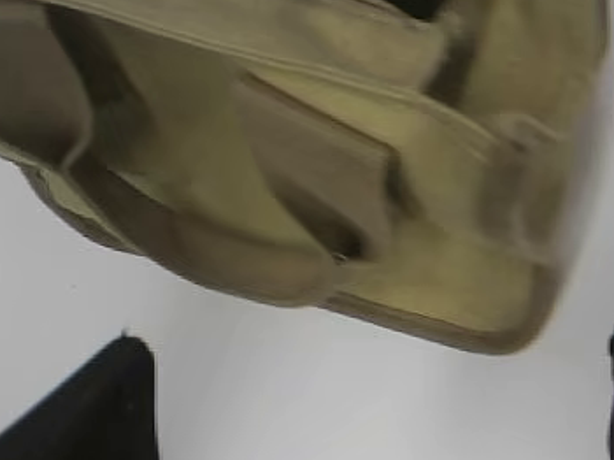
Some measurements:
**Question:** Is the spot at column 323, row 281 more remote from the camera than the spot at column 427, row 34? (yes/no)
**Answer:** Yes

**Question:** Say whether the yellow bag at column 267, row 97 sits closer to the lens than the spot at column 69, row 385 does. (yes/no)
**Answer:** No

**Question:** which one closer to camera, the spot at column 135, row 18 or the spot at column 502, row 388?
**Answer:** The spot at column 135, row 18

